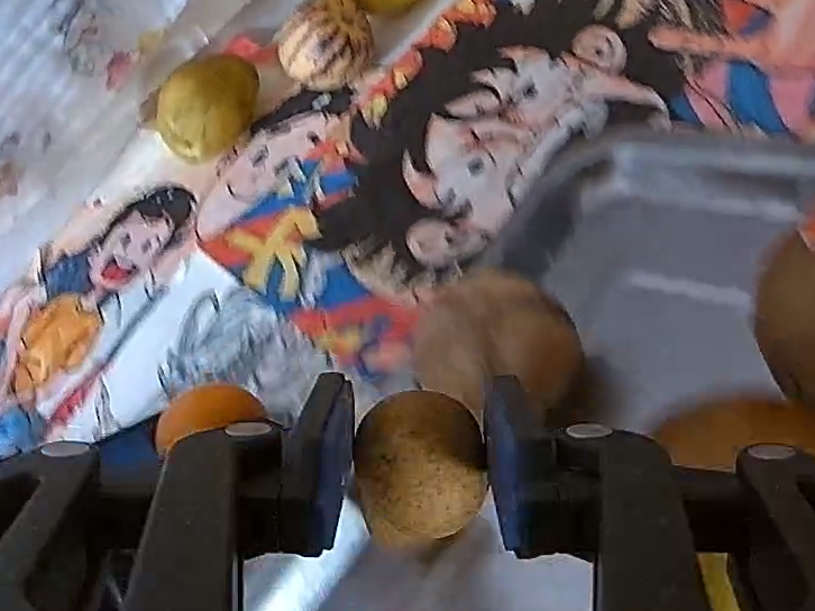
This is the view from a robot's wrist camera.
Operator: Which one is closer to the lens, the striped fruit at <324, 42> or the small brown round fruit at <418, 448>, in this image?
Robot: the small brown round fruit
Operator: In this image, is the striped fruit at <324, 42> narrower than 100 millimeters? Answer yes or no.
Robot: yes
